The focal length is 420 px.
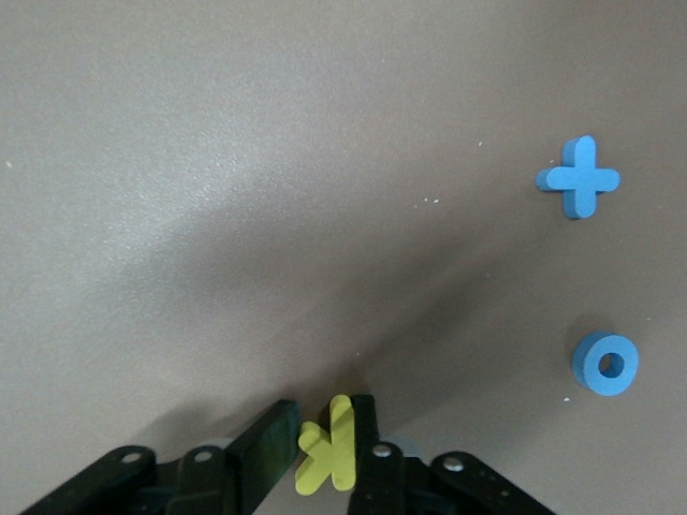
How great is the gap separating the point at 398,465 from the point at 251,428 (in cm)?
5.0

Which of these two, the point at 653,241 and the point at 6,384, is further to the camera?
the point at 653,241

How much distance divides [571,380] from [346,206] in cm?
12.1

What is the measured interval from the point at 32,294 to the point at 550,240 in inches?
7.53

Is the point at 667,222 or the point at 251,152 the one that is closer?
the point at 251,152

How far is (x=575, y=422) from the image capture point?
0.579ft

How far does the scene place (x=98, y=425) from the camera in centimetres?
14.5

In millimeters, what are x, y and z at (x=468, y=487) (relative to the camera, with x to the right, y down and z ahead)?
(29, 54, 99)

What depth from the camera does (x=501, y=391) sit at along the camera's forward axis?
6.68 inches

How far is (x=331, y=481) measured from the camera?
16.2cm

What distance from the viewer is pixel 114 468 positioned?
108 millimetres

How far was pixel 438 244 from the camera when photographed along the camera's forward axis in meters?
0.161

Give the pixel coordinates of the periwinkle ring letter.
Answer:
(608, 364)

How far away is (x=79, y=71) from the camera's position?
136 millimetres

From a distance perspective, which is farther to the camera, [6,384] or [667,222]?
[667,222]

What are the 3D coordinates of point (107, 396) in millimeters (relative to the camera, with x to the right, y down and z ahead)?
(-84, 47, 145)

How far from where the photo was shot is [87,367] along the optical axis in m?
0.143

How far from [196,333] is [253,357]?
0.073ft
